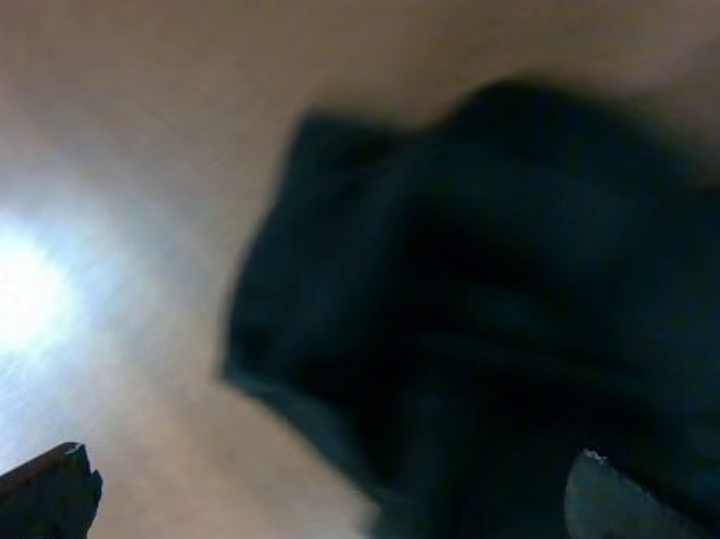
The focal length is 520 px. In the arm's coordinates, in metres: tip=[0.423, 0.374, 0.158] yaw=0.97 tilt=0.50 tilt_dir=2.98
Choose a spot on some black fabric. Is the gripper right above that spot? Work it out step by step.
Black fabric: pixel (516, 306)
Spot straight below the gripper: (405, 363)
Gap right in the image ≈ 0.051 m
Gap up in the image ≈ 0.028 m
Image right, in the arm's axes = (cos(yaw), sin(yaw)) = (cos(0.97), sin(0.97)) = (0.565, 0.825)
Image up, in the arm's axes = (-sin(yaw), cos(yaw)) = (-0.825, 0.565)
Move = gap right * image right + gap up * image up = 0.051 * (0.565, 0.825) + 0.028 * (-0.825, 0.565) = (0.006, 0.058) m
New position = tip + move = (0.423, 0.374) + (0.006, 0.058) = (0.429, 0.432) m
Length of the move = sqrt(0.006^2 + 0.058^2) = 0.058 m
Lined up (within 0.02 m)? 0.058 >= 0.02, so no
